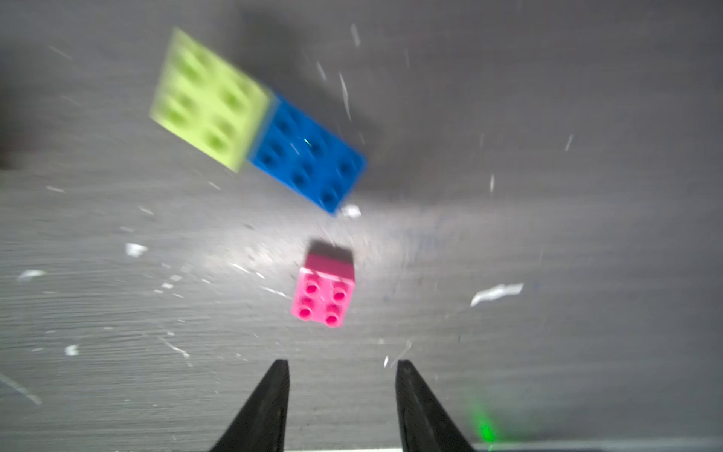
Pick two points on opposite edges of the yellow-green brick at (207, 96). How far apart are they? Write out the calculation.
True span ~ 3.1 cm
Edges: (181, 138), (229, 64)
Span in the image = sqrt((229 - 181)**2 + (138 - 64)**2) = 88 px
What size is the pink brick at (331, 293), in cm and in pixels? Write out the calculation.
True span ~ 3.1 cm
Edges: (297, 284), (351, 298)
Span in the image = sqrt((351 - 297)**2 + (298 - 284)**2) = 56 px
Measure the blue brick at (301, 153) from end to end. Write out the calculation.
True span ~ 4.6 cm
Edges: (266, 130), (352, 187)
Span in the image = sqrt((352 - 266)**2 + (187 - 130)**2) = 103 px
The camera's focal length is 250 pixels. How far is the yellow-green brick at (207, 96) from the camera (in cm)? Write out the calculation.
Depth = focal length * true span / span in the image = 250 * 3.1 / 88 = 8.8 cm
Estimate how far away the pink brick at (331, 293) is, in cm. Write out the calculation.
Depth = focal length * true span / span in the image = 250 * 3.1 / 56 = 13.8 cm
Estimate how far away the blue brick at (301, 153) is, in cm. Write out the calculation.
Depth = focal length * true span / span in the image = 250 * 4.6 / 103 = 11.2 cm
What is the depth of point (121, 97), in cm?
12.6
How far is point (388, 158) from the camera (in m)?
0.14
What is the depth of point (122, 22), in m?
0.12
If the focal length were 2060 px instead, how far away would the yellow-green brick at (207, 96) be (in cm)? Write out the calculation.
Depth = focal length * true span / span in the image = 2060 * 3.1 / 88 = 72.6 cm
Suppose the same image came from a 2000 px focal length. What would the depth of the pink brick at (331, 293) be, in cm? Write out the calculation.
Depth = focal length * true span / span in the image = 2000 * 3.1 / 56 = 110.7 cm
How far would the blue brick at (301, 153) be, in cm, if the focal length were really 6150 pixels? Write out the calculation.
Depth = focal length * true span / span in the image = 6150 * 4.6 / 103 = 274.7 cm
